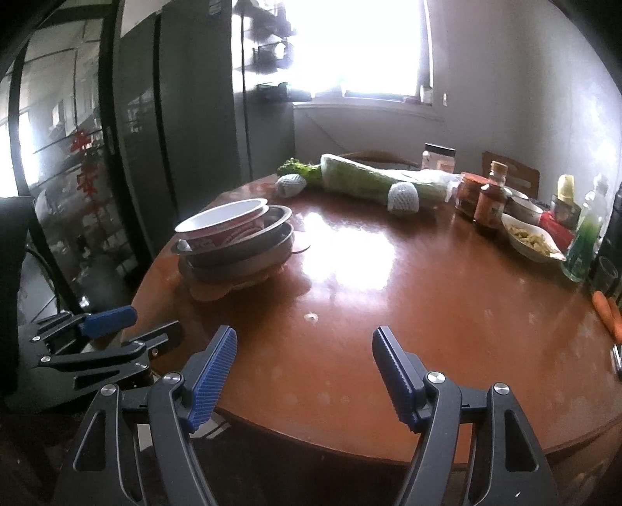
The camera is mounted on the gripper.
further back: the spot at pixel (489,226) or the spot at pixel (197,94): the spot at pixel (197,94)
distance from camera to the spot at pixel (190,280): 23.8 cm
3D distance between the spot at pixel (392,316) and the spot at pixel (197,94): 111.1 cm
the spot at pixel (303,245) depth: 29.2 cm
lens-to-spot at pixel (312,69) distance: 117.4 cm
